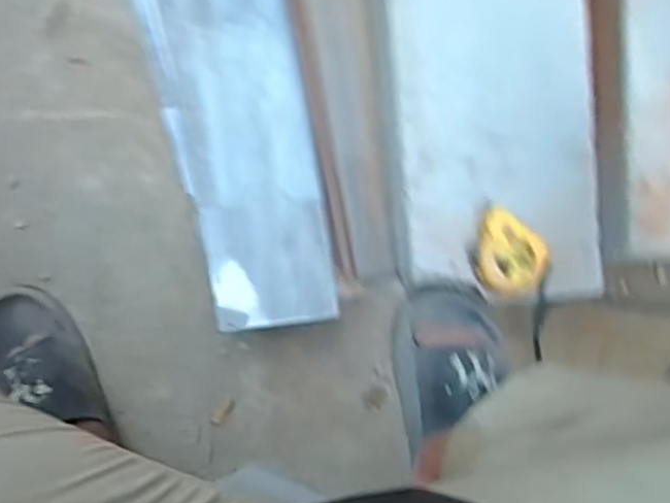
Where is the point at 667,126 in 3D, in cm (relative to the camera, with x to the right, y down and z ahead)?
(33.8, -11.9, 71.7)

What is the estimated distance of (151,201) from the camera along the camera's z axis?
2.332 feet

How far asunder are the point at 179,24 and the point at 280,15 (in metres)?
0.10

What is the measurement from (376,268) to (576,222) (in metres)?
0.21

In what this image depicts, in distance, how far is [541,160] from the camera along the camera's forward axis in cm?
69.4

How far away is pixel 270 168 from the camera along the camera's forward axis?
25.91 inches

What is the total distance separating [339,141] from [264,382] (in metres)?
0.26

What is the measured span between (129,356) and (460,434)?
0.35 metres

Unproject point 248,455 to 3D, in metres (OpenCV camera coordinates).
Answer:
(-0.094, 0.224, 0.701)

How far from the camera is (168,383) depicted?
698 mm

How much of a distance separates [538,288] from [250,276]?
28.6 centimetres

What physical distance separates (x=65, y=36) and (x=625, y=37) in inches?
22.10

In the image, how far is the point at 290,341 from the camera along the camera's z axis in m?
0.72

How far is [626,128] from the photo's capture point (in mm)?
722

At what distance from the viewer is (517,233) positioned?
0.65 meters

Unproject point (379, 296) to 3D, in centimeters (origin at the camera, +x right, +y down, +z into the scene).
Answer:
(4.8, 5.4, 72.6)

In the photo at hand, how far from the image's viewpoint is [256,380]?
711 millimetres

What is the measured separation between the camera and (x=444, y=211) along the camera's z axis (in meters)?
0.67
